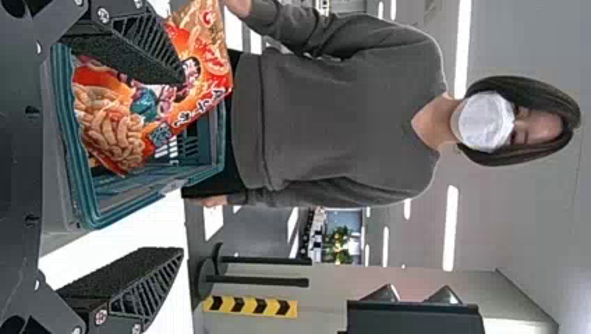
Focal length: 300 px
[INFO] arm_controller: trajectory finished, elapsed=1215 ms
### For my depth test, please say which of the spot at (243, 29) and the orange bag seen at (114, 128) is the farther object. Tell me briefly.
I think the spot at (243, 29).

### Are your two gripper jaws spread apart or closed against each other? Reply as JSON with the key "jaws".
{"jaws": "spread apart"}

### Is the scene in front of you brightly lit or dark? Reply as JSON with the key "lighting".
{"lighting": "bright"}

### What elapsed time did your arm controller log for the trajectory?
1215 ms

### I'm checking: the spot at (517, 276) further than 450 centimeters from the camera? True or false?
False.

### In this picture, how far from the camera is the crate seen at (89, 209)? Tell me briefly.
Roughly 23 centimeters from the viewpoint.

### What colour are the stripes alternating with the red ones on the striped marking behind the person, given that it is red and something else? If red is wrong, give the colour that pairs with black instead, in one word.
Yellow

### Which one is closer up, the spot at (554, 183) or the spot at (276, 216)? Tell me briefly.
Going with the spot at (554, 183).

